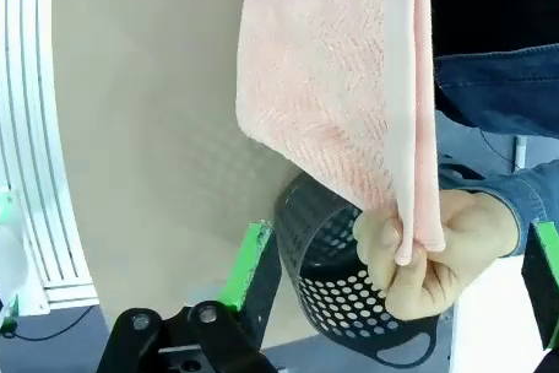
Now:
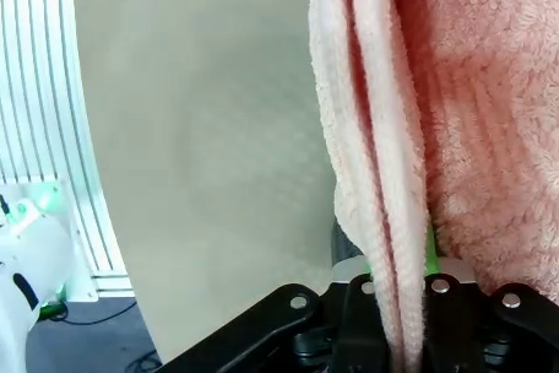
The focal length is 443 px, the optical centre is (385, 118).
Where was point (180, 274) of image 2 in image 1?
[140, 268]
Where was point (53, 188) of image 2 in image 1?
[7, 198]
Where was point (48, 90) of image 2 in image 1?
[6, 102]
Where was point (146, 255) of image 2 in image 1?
[109, 252]
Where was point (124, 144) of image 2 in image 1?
[92, 145]
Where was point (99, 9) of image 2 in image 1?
[75, 22]
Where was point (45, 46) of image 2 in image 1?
[5, 59]
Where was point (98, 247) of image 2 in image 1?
[50, 257]
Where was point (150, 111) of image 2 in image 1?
[117, 115]
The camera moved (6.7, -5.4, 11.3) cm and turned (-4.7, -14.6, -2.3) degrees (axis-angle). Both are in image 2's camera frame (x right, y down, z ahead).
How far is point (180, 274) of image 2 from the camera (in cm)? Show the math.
Match in image 1: (140, 268)
Lens distortion: too large to triangulate
Estimated depth ~ 54.5 cm
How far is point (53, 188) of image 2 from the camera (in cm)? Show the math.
Match in image 1: (7, 198)
Lens distortion: too large to triangulate
Estimated depth ~ 58.9 cm
